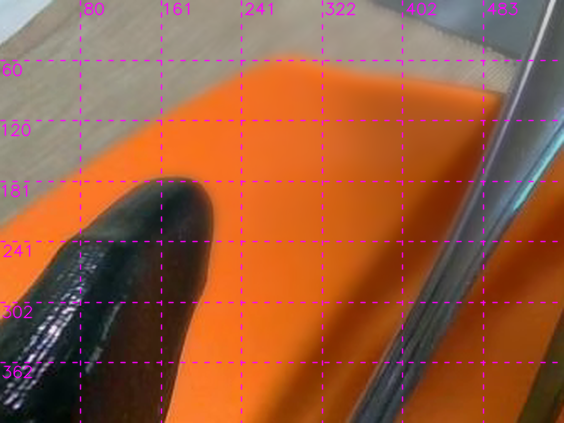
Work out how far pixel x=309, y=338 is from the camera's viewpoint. 5in.
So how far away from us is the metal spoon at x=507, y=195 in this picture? It's roughly 4in from the lens.
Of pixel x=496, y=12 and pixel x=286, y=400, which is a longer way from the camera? Probably pixel x=496, y=12.
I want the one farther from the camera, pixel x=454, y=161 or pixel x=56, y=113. It's pixel x=56, y=113.
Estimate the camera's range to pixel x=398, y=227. Around 5in.
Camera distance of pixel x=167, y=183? Maybe 4in.
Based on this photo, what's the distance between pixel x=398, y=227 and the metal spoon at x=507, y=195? About 1in apart.
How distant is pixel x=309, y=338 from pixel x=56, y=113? It's about 7in.
